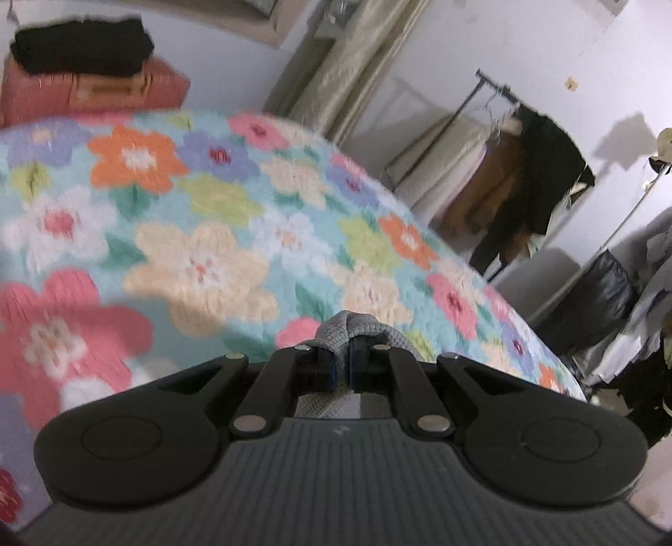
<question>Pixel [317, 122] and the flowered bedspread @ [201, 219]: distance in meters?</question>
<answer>Close to 0.927 m.</answer>
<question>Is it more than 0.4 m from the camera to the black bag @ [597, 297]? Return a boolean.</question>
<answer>true</answer>
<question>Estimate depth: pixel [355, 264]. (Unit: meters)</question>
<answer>Close to 0.511 m.</answer>
